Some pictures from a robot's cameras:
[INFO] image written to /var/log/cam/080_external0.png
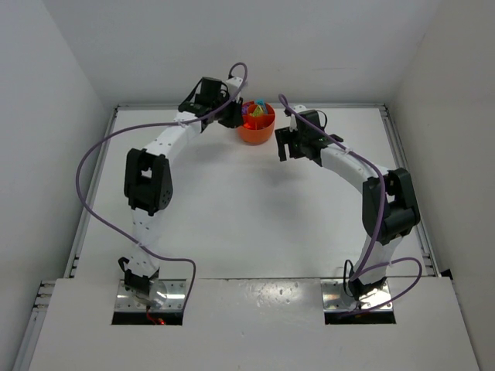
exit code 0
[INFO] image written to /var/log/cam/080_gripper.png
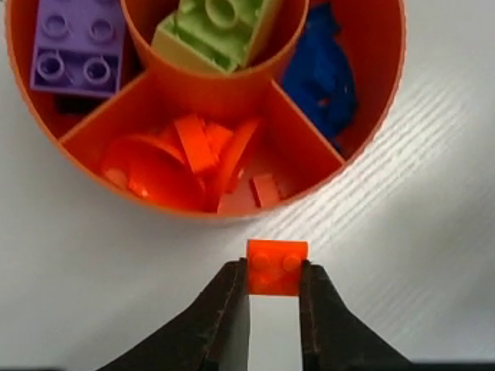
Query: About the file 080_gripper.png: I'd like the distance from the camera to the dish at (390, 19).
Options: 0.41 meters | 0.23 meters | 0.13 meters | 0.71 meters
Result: 0.23 meters
